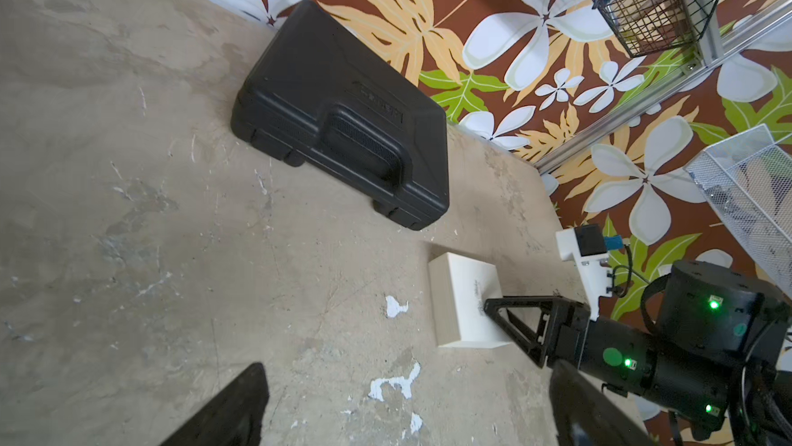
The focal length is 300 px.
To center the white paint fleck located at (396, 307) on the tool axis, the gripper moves 2 centimetres left and 14 centimetres down.
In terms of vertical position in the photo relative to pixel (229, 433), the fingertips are further up.
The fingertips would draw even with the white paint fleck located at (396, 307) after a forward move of 18 centimetres.
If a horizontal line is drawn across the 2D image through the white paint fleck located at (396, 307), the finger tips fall below it.
